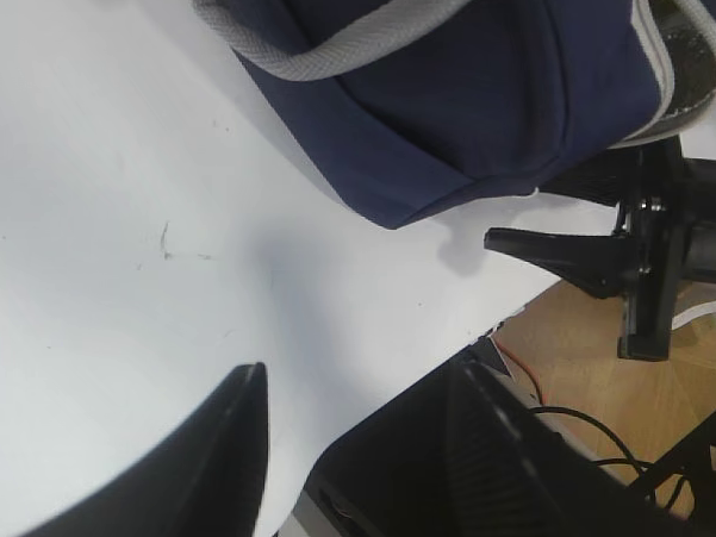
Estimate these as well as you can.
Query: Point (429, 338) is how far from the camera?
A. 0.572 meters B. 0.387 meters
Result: B
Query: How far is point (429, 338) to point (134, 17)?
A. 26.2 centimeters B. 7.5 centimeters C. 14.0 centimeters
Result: A
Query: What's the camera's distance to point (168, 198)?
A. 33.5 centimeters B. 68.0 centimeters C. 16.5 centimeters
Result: A
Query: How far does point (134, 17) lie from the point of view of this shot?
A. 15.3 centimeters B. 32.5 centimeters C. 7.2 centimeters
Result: B
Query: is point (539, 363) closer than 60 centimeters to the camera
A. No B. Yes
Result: A
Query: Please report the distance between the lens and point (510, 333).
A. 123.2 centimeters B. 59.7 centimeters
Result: A
